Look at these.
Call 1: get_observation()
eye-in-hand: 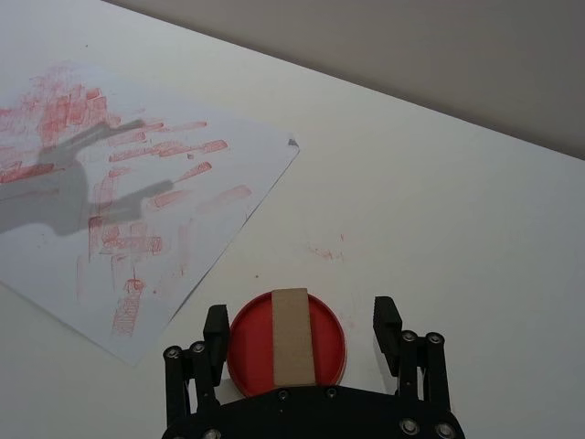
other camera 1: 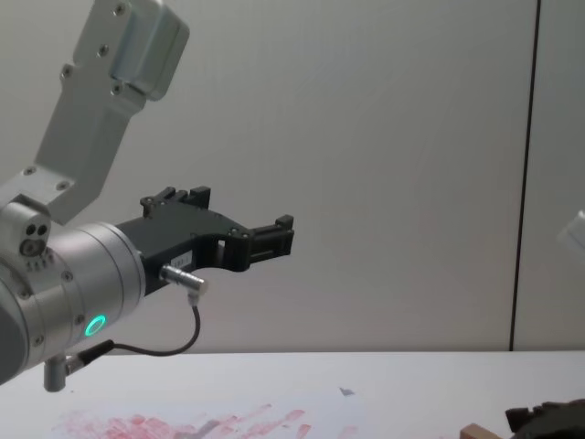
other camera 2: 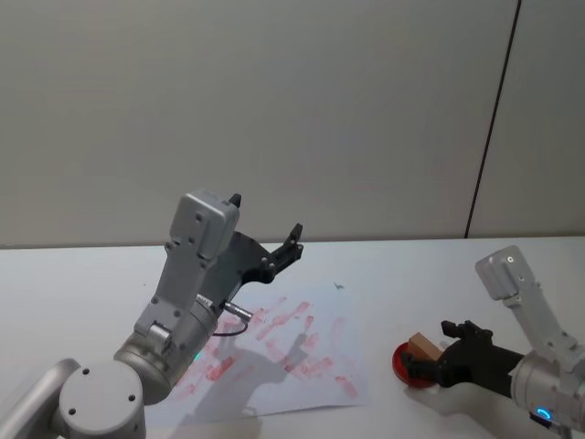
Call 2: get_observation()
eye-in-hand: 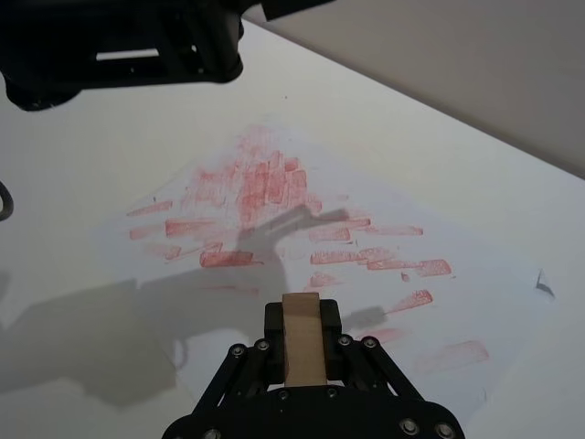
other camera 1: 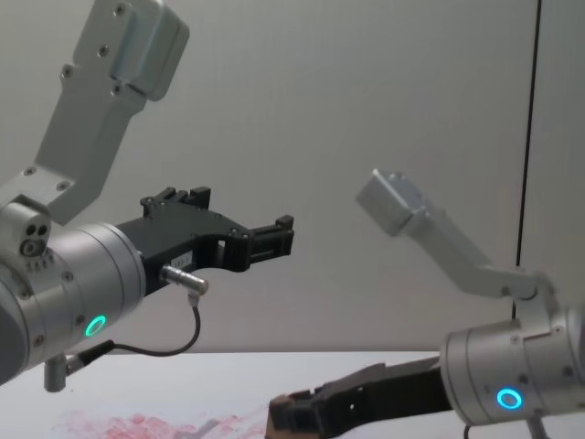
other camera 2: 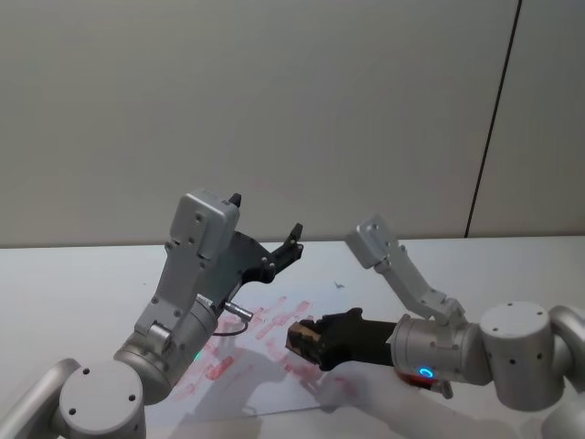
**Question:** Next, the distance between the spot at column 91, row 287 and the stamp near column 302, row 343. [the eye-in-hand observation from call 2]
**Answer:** ~199 millimetres

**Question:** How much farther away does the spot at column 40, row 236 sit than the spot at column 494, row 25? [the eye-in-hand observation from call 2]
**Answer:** ~42 millimetres

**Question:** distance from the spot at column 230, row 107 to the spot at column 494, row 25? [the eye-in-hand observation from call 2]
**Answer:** ~252 millimetres

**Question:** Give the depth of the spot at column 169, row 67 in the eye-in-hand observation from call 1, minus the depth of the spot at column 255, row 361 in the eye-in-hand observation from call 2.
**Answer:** 238 millimetres

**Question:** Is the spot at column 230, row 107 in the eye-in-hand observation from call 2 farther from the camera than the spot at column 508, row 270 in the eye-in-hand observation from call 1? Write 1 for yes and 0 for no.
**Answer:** 1

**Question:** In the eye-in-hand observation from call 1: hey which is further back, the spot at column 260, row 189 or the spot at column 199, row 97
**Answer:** the spot at column 199, row 97

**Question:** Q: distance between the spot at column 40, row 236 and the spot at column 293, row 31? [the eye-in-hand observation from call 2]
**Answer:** ~364 millimetres

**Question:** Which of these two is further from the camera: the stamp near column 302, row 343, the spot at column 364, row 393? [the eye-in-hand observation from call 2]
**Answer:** the stamp near column 302, row 343

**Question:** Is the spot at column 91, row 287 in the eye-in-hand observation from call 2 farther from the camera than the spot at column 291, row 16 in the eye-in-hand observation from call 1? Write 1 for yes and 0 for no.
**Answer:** 0

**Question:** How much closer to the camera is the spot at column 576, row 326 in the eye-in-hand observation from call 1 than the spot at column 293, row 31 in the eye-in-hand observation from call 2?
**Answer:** 237 millimetres

